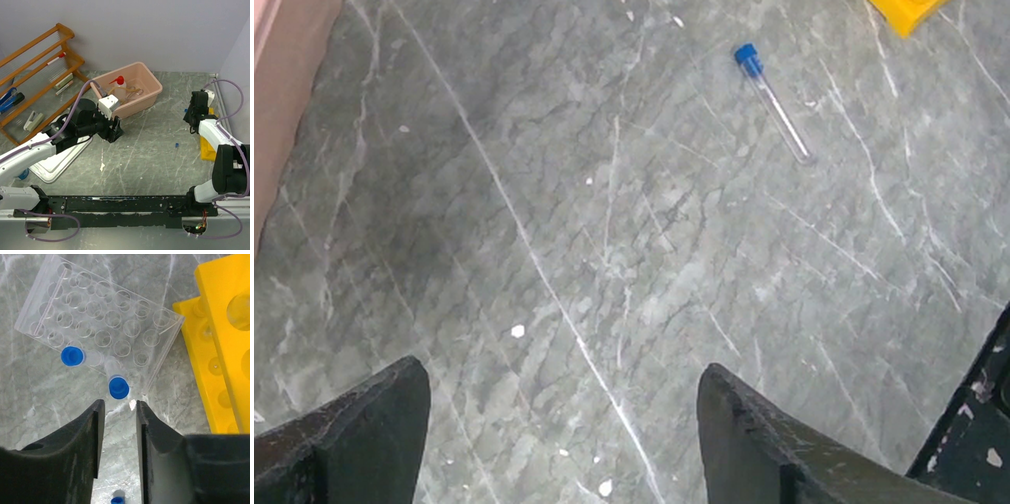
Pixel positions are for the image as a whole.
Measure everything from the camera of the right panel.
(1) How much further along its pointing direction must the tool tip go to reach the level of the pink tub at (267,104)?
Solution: About 15.5 centimetres
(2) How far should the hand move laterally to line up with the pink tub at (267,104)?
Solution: Left by 13.0 centimetres
